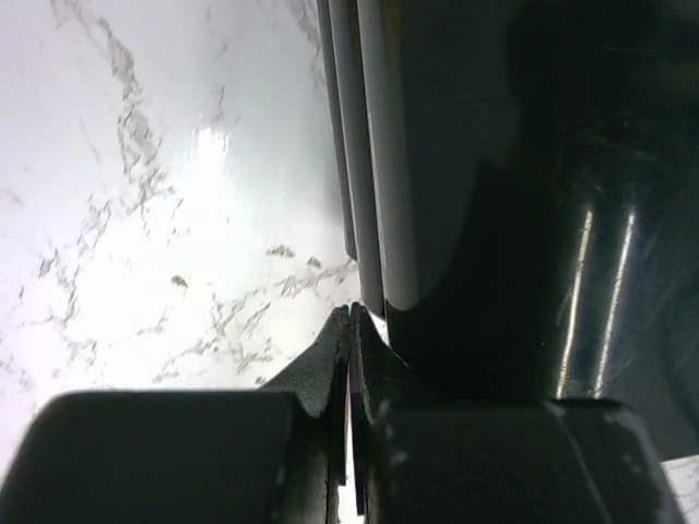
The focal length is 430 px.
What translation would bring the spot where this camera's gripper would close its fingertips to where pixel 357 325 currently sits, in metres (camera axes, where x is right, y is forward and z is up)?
(0.002, -0.025, 0.000)

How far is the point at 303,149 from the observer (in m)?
0.23

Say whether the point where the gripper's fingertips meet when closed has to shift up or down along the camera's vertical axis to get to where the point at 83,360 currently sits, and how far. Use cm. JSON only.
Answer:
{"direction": "down", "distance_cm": 4.1}

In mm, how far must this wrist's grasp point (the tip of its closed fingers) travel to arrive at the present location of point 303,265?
113

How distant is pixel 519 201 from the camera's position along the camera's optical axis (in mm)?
87

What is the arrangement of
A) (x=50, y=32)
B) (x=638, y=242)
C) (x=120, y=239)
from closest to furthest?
1. (x=638, y=242)
2. (x=50, y=32)
3. (x=120, y=239)

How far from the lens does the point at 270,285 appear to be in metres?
0.26

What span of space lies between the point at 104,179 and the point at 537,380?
0.748 feet

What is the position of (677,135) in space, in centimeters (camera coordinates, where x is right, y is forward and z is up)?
(6.1, 8.1, 2.4)

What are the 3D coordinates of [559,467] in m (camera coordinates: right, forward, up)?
(0.015, 0.031, -0.015)

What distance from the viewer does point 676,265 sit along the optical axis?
9.2 centimetres

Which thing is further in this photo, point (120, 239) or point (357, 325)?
point (120, 239)

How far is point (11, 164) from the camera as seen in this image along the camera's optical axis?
21.7 cm

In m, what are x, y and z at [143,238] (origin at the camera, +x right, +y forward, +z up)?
(-0.119, 0.239, 0.014)

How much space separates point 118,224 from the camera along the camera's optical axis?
234 millimetres

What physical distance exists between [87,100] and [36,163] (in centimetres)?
4.3

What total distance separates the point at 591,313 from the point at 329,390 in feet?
0.20

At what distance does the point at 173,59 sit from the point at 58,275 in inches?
5.37

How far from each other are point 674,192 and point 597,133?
0.072 feet

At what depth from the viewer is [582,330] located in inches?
3.74

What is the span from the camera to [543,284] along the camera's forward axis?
0.299 ft

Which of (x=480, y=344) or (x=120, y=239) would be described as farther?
(x=120, y=239)

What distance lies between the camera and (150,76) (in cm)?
21.2

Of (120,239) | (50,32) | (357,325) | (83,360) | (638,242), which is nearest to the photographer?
(638,242)

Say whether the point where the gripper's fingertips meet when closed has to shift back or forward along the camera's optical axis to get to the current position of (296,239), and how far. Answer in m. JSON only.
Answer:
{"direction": "forward", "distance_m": 0.101}

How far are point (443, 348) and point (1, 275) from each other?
254 mm

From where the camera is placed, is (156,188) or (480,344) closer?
(480,344)
